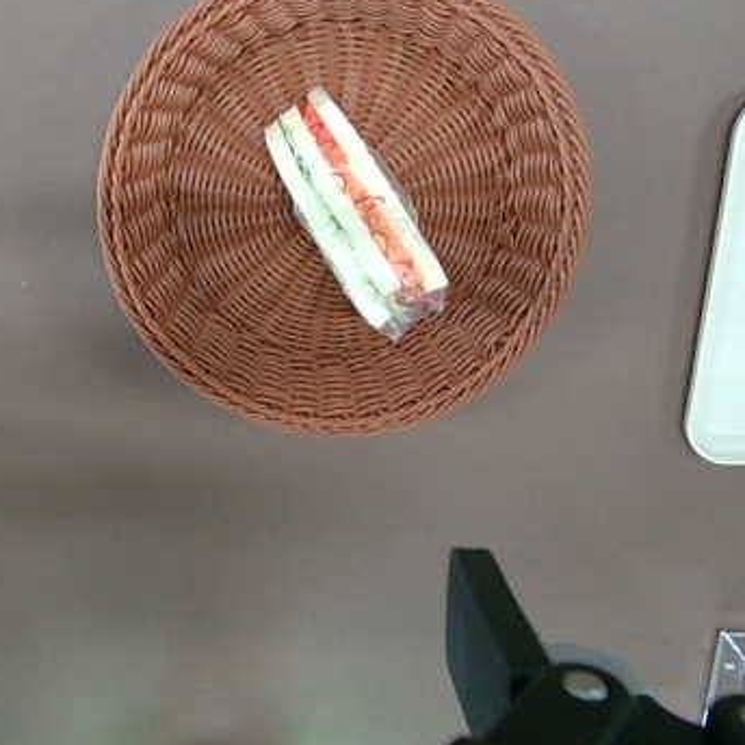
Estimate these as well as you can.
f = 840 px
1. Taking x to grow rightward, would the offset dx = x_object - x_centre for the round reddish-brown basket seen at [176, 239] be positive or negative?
Negative.
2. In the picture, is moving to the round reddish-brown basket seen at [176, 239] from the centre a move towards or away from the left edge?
Towards.
